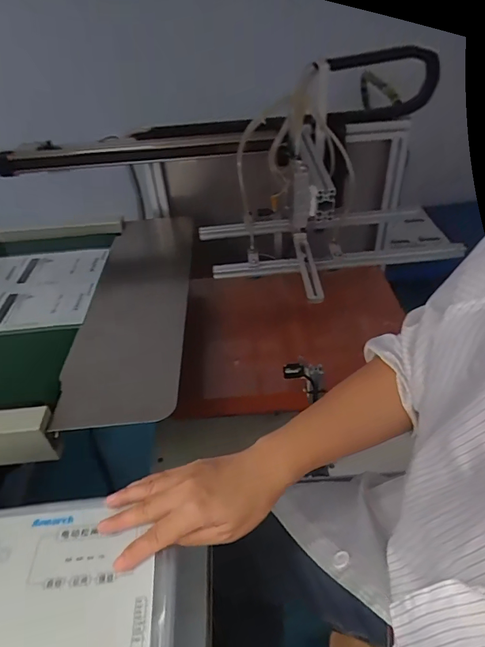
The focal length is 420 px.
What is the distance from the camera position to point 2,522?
1.352ft

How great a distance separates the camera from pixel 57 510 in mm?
416

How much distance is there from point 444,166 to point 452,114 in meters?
0.124

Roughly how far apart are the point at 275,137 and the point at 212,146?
149 millimetres

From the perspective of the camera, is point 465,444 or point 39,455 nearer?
point 465,444

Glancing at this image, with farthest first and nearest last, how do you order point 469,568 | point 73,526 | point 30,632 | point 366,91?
1. point 366,91
2. point 73,526
3. point 30,632
4. point 469,568

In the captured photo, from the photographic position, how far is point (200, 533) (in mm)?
366

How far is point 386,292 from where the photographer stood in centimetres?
90.1

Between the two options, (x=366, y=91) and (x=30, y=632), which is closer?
(x=30, y=632)

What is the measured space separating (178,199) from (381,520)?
3.120ft

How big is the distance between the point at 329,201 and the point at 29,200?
94.2 centimetres

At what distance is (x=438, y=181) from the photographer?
1120 mm

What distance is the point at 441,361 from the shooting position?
0.313m

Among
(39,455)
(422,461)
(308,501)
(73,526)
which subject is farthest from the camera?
(39,455)

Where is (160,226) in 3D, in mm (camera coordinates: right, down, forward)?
(-220, -262, 1122)

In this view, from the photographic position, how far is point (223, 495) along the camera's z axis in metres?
0.366

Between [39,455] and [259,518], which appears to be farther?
[39,455]

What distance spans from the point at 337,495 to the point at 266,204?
0.761 meters

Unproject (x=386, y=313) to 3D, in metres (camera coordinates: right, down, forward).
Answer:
(0.313, -0.021, 0.905)

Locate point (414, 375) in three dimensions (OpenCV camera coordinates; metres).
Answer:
(0.160, 0.048, 0.388)

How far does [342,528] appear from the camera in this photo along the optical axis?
0.501 meters

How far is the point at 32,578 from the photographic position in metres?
0.369

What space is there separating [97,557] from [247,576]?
11.39 inches
